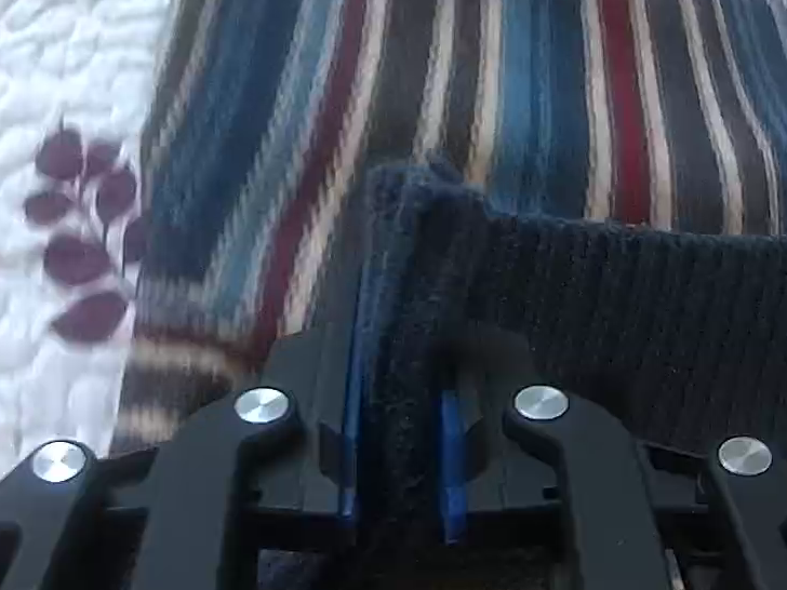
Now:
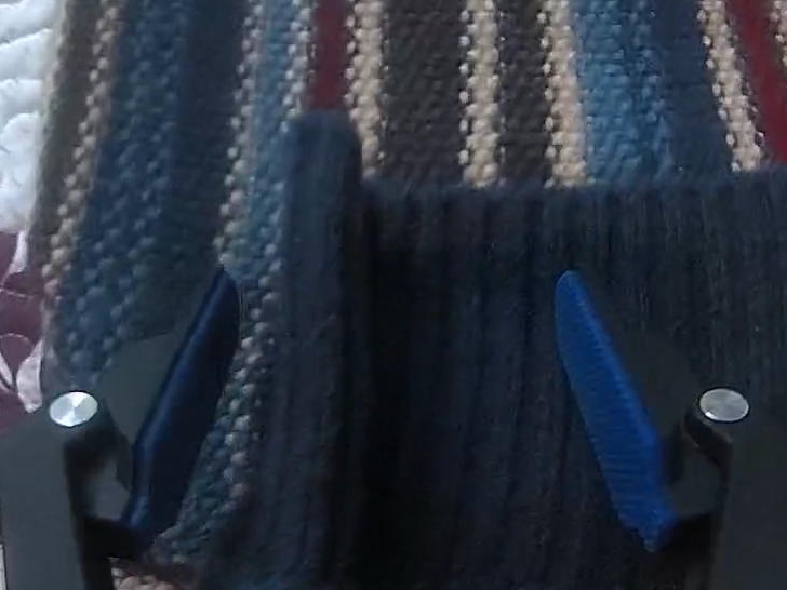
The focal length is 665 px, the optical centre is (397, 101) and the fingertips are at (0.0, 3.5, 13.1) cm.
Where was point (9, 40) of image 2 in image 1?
[124, 22]
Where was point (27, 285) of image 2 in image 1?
[124, 177]
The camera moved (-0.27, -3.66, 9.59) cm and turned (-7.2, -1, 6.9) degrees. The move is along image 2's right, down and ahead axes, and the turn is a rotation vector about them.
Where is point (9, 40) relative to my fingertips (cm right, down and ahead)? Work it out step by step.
Same point in image 1: (124, 22)
Lens distortion: too large to triangulate
Estimated depth ≈ 18.0 cm
Right of the camera ≈ -12.0 cm
Down from the camera ≈ -1.9 cm
Offset = (right, down, depth) - fingertips = (-12.0, -1.9, 18.0) - (0.0, 3.5, 13.1) = (-12.0, -5.4, 4.9) cm
Would closing now pinch that exact spot? no
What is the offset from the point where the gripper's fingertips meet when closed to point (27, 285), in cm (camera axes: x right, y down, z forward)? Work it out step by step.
Same point in image 1: (124, 177)
Lens distortion: too large to triangulate
Estimated depth ≈ 14.8 cm
Right of the camera ≈ -9.6 cm
Down from the camera ≈ 4.8 cm
Offset = (right, down, depth) - fingertips = (-9.6, 4.8, 14.8) - (0.0, 3.5, 13.1) = (-9.6, 1.3, 1.7) cm
Would closing now pinch that exact spot? no
